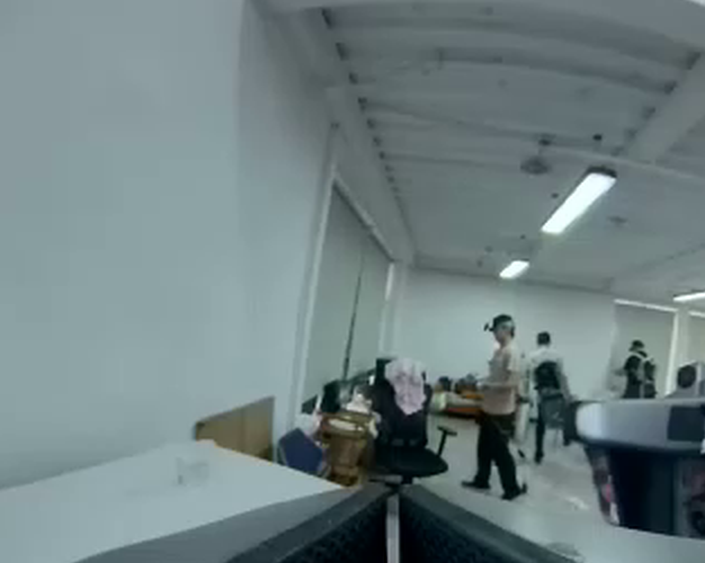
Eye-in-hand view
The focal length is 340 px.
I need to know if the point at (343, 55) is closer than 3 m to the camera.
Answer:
Yes
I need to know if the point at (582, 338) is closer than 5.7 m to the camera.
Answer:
Yes
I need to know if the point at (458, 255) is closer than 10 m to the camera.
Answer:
Yes
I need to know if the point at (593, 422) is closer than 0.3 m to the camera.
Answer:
Yes
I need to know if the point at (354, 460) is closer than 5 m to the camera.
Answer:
Yes
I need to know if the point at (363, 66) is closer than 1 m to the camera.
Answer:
No
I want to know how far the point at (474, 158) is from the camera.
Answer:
About 2.59 m
